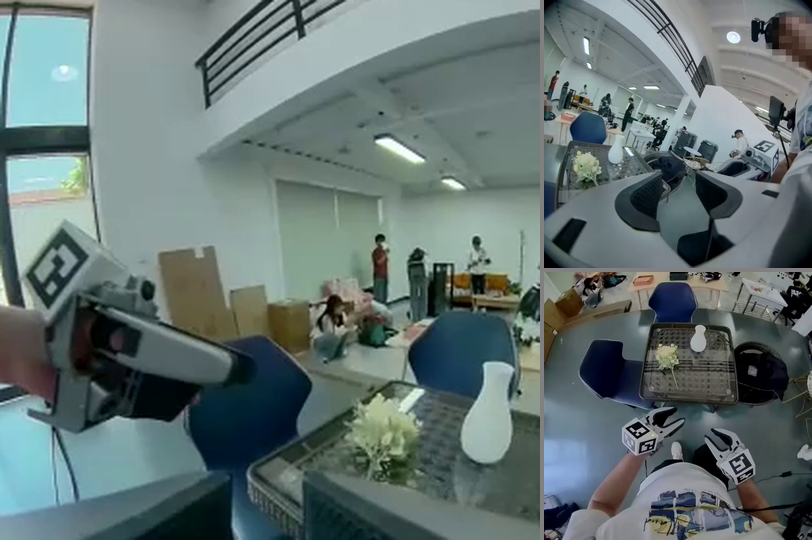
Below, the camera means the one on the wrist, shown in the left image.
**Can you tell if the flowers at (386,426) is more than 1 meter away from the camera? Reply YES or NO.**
NO.

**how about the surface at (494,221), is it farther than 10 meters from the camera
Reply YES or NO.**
NO.

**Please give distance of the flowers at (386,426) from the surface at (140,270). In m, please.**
Around 3.13 meters.

